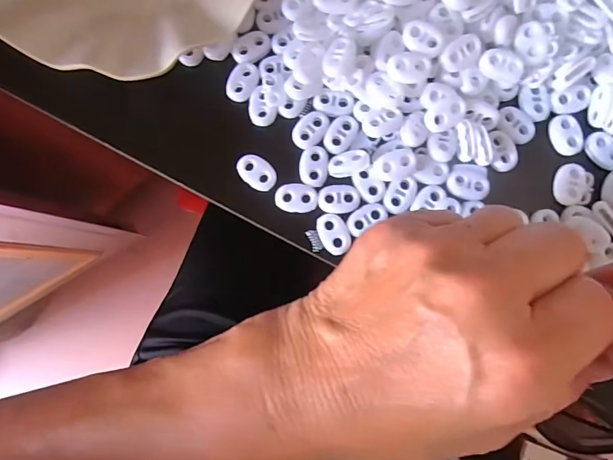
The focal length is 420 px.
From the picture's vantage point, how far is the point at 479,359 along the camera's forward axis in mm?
120

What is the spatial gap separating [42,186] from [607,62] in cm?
74.8

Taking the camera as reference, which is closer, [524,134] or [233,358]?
[233,358]

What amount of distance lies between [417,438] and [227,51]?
21.3 centimetres

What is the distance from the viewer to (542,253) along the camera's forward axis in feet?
0.449

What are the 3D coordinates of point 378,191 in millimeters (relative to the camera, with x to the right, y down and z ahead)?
(39, -21, 228)

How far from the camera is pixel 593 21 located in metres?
0.218

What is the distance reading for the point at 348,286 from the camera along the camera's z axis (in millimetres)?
155

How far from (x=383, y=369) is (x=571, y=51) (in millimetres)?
202

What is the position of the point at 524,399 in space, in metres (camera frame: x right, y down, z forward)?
(0.060, 0.047, 0.117)

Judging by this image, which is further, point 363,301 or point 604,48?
point 604,48

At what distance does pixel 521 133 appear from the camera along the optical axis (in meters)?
0.232

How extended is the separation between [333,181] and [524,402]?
0.469 feet

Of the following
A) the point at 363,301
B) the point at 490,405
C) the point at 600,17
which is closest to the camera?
the point at 490,405

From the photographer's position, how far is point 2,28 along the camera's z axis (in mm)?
221

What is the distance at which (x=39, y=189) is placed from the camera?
0.679 m

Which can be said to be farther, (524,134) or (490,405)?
(524,134)

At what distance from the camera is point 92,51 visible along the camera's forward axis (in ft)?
0.737

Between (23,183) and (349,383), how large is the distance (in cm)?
69.1

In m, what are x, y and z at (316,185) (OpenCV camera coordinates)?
(0.005, -0.024, 0.229)

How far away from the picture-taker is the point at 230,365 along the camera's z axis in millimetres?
158

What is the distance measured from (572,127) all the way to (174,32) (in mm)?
222

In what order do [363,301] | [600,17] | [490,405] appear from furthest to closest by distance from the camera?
[600,17], [363,301], [490,405]
